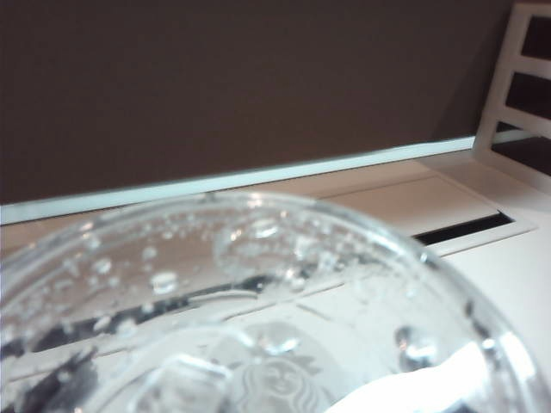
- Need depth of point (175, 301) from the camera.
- 23.3 cm.
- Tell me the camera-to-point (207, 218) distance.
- 31.0 cm.
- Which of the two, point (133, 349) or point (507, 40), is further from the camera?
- Point (507, 40).
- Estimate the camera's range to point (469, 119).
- 43.7 cm.
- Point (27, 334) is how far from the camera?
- 20.8 cm.
